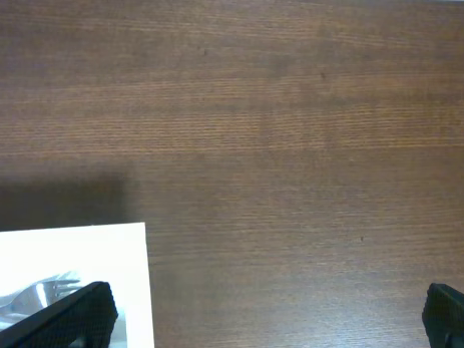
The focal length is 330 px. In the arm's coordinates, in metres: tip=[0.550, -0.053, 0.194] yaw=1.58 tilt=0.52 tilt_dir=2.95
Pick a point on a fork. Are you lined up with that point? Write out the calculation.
Fork: at (44, 292)
Where the gripper would land: (242, 235)
Gap right in the image ≈ -0.164 m
Gap up in the image ≈ -0.047 m
Image right, in the arm's axes = (cos(yaw), sin(yaw)) = (cos(1.58), sin(1.58)) = (-0.009, 1.000)
Image up, in the arm's axes = (-sin(yaw), cos(yaw)) = (-1.000, -0.009)
Move = gap right × image right + gap up × image up = -0.164 × (-0.009, 1.000) + (-0.047) × (-1.000, -0.009) = (0.048, -0.164) m
Target = tip + move = (0.550, -0.053) + (0.048, -0.164) = (0.598, -0.217) m
Distance to move = √(0.048² + (-0.164)²) = 0.171 m
Lined up (within 0.02 m)? 0.171 ≥ 0.02, so no
